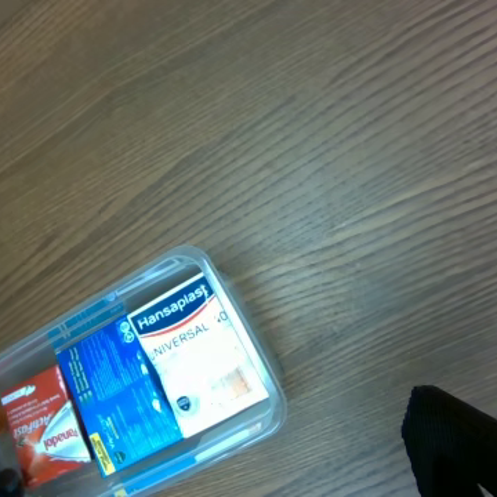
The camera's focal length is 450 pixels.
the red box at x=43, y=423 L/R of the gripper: left
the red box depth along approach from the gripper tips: 221 millimetres
